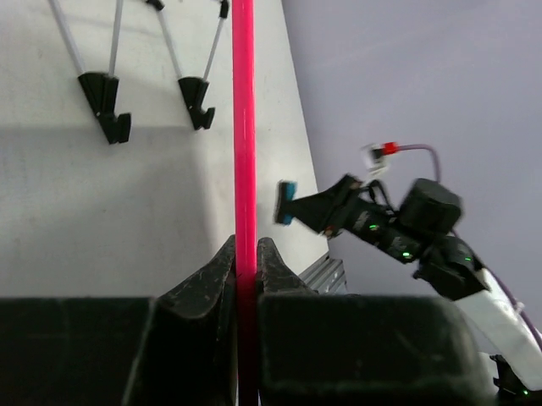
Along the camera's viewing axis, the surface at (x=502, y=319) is 44.8 cm out.
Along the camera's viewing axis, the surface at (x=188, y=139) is 45.2 cm out.
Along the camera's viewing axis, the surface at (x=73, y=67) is 32.3 cm out.
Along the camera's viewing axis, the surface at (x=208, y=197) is 47.2 cm out.
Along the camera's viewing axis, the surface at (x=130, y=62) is 38.5 cm out.
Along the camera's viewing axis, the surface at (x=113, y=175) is 34.5 cm out.
